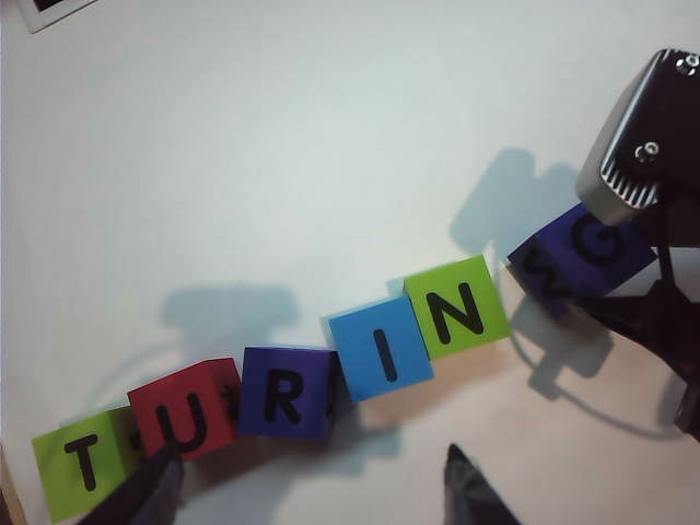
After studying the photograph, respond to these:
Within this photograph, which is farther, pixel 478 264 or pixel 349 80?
pixel 349 80

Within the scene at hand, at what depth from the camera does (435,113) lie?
362 mm

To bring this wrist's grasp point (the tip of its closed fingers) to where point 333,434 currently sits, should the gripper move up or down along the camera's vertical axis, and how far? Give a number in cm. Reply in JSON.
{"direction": "down", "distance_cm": 7.6}

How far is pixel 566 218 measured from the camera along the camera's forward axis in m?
0.286

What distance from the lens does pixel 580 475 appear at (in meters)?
0.315

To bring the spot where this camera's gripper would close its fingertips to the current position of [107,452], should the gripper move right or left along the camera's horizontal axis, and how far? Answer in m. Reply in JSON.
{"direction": "left", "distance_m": 0.105}

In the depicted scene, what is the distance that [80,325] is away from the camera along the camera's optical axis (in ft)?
1.175

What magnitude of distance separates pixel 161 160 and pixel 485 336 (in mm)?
266

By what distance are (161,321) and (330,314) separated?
0.398ft

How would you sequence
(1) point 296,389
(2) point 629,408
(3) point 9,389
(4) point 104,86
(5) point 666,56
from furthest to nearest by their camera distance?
(4) point 104,86 → (3) point 9,389 → (2) point 629,408 → (1) point 296,389 → (5) point 666,56

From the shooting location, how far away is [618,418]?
12.55 inches

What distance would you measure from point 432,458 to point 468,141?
219 millimetres

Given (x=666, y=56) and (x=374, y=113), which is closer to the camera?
(x=666, y=56)

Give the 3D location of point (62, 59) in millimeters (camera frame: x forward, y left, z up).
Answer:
(394, 235, 162)

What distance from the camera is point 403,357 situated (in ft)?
0.941

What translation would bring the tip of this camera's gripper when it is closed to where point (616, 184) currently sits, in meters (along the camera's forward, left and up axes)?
(0.088, -0.104, 0.067)

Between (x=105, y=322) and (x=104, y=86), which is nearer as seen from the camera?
(x=105, y=322)

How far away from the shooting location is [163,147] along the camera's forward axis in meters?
0.375

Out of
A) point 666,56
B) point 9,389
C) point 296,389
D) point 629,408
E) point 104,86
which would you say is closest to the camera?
point 666,56

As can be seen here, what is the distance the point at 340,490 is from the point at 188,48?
34.2 cm

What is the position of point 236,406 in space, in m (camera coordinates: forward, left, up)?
(0.297, 0.073, -0.085)

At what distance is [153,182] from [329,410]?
0.700 feet

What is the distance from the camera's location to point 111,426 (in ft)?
0.753

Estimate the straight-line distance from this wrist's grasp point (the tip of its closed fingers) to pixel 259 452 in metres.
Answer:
0.261

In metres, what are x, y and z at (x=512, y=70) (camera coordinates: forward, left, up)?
(0.362, -0.111, 0.140)

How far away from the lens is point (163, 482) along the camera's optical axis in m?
0.085

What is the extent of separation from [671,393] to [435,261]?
170mm
